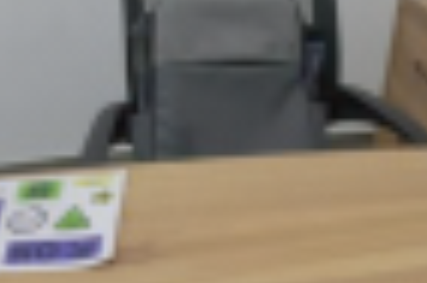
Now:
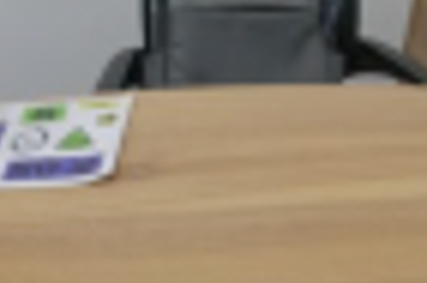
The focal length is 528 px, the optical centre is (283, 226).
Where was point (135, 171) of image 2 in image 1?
[134, 254]
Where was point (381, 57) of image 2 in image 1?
[363, 104]
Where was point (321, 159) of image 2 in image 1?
[312, 235]
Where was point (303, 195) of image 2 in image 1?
[297, 275]
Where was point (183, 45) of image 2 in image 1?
[169, 103]
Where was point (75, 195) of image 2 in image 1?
[77, 280]
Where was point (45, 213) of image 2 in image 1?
out of view
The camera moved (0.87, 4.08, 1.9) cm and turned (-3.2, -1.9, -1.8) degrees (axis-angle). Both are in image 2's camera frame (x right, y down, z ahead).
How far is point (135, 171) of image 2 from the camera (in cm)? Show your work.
In image 1: (134, 254)
Lens distortion: too large to triangulate
Estimated depth ≈ 42.2 cm
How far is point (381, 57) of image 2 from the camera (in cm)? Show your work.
In image 1: (363, 104)
Lens distortion: too large to triangulate
Estimated depth ≈ 99.1 cm
